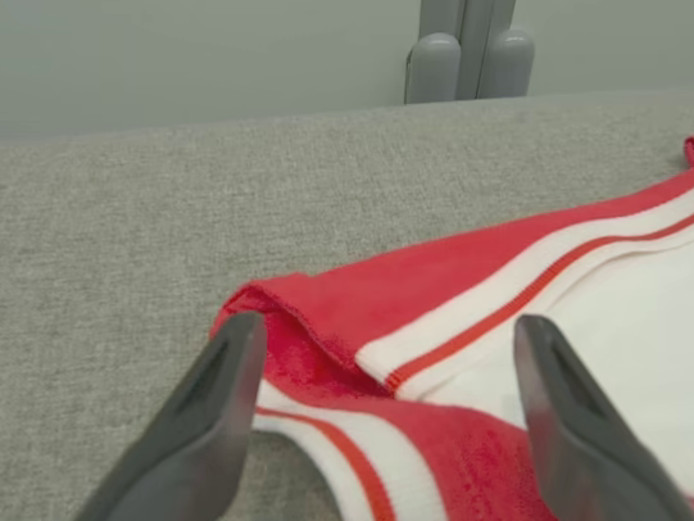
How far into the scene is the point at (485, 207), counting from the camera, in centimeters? About 18.3 cm.
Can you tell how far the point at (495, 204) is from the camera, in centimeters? About 18.4 cm.
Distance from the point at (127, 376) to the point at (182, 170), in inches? About 3.1 in.
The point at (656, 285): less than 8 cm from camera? No.
